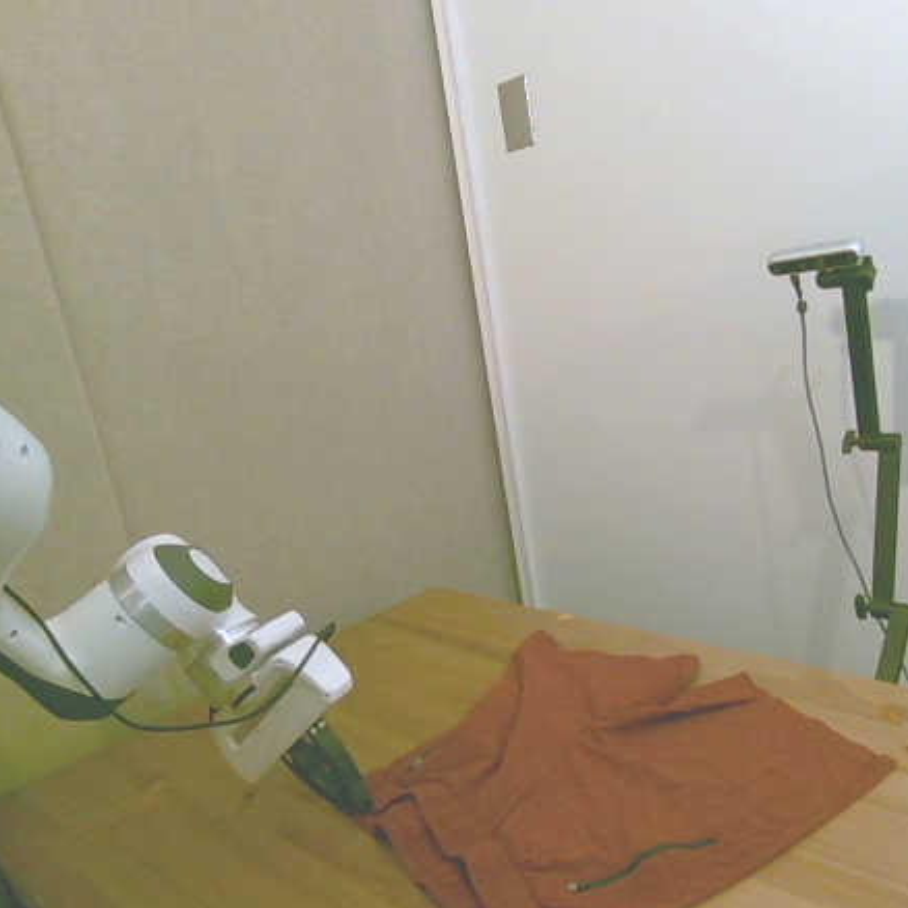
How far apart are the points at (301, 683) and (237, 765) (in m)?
0.166
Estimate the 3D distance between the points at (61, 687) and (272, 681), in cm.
18.1
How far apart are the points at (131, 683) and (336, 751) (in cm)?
20.4
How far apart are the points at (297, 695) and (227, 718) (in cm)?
11.6
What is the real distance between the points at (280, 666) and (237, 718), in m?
0.108
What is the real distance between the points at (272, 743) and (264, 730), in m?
0.015
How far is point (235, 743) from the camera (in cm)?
86.4
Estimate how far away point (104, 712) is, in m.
0.740
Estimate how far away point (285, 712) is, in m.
0.813
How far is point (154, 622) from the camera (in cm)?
72.7
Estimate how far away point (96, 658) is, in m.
0.714
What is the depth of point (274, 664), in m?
0.791
